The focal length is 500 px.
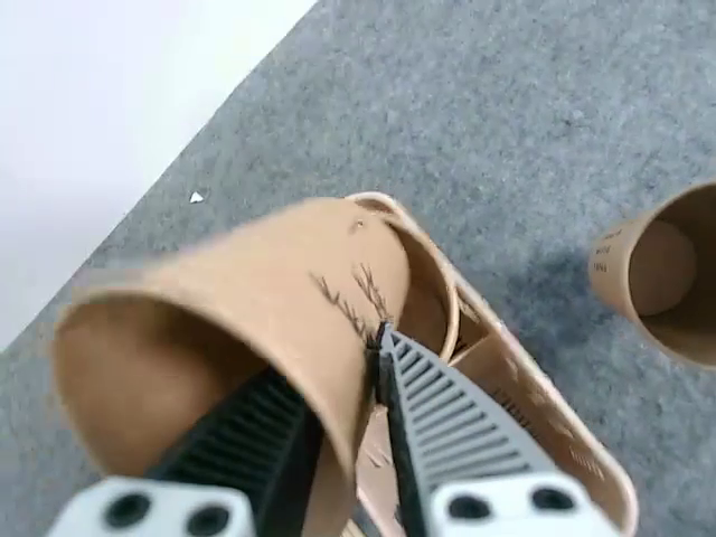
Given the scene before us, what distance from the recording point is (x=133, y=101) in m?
0.38

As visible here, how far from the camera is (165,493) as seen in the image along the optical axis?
7.5 centimetres

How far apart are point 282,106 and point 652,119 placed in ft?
0.88

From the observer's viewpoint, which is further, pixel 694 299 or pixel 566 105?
pixel 566 105

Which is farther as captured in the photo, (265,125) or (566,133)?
(265,125)

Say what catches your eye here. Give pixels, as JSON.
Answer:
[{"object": "basket", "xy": [526, 392]}]

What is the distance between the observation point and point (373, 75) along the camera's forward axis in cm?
39.3

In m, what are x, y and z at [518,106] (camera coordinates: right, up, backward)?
(0.111, 0.111, -0.350)

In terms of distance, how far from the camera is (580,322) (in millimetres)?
304

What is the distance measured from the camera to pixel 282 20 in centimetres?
41.7

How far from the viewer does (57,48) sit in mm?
320

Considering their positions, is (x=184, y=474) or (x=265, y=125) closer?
(x=184, y=474)

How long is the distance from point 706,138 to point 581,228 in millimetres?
91

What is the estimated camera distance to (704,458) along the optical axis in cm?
26.9

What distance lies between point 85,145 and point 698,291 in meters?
0.41

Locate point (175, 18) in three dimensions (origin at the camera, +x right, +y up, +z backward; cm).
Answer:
(-13.0, 17.6, -35.9)

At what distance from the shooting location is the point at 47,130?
13.71 inches

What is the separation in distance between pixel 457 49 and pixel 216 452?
1.177ft
